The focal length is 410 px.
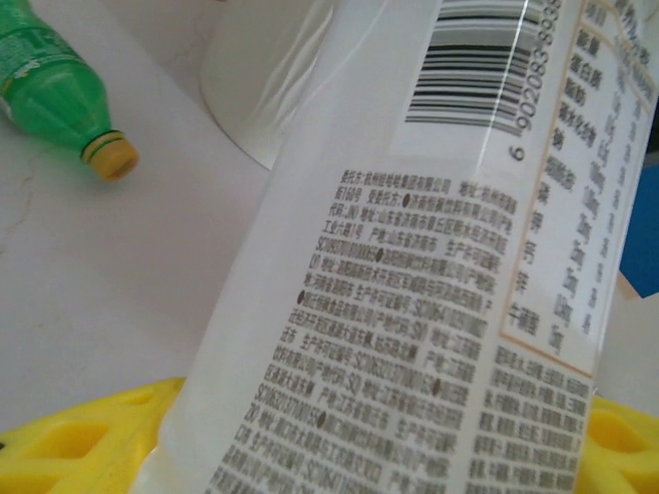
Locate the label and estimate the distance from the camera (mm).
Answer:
(412, 309), 57 mm

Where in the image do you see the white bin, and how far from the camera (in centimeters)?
[263, 72], 34.6 centimeters

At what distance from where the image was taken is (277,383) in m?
0.06

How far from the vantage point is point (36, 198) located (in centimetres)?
26.1

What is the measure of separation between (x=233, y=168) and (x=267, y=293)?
336 mm

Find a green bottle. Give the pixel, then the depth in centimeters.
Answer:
(50, 98), 24.6 centimeters

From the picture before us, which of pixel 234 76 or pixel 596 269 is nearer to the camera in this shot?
pixel 596 269

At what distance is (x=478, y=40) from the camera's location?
6.6 centimetres

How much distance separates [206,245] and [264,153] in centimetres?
12.5

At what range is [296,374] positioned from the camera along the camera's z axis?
0.06 meters

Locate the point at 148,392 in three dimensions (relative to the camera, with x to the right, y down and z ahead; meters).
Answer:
(-0.038, 0.030, 0.083)

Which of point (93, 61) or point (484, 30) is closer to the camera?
point (484, 30)

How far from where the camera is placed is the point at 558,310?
62 mm

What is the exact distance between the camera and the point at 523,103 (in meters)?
0.06

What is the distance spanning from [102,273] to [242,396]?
23.6 cm

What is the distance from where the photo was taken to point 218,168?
0.38 m

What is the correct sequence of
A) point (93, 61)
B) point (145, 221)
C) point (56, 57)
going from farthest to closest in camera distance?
point (93, 61) → point (145, 221) → point (56, 57)

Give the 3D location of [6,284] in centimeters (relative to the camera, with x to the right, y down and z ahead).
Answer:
(-18.2, 2.2, 22.6)

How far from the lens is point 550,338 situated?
6.1cm

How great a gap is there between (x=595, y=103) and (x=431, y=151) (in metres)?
0.03
